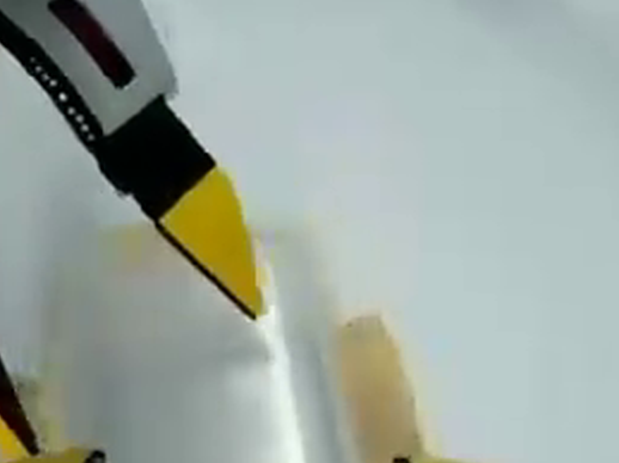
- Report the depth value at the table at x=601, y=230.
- The depth is 0.292 metres.
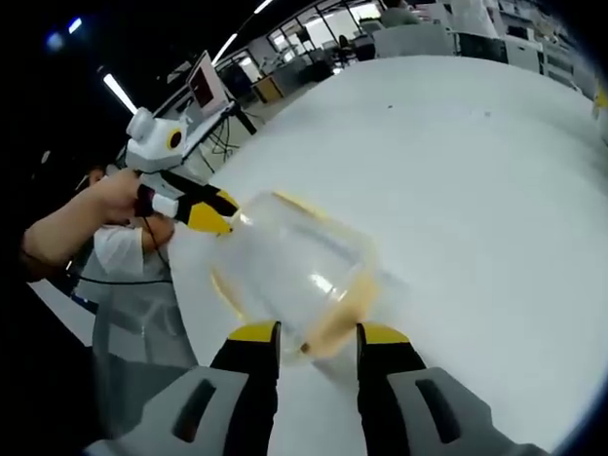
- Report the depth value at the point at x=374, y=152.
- The depth is 0.302 metres.
